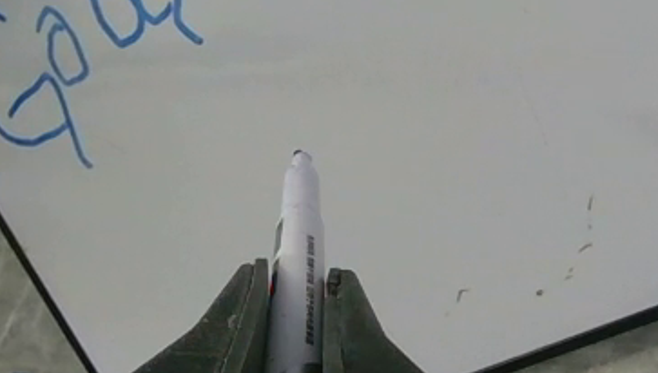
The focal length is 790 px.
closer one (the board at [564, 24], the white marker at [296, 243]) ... white marker
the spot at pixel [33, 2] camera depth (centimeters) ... 37.6
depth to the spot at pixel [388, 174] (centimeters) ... 32.9
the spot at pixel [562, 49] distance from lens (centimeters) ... 28.9
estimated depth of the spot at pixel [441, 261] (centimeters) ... 32.6
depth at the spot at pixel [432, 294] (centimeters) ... 33.1
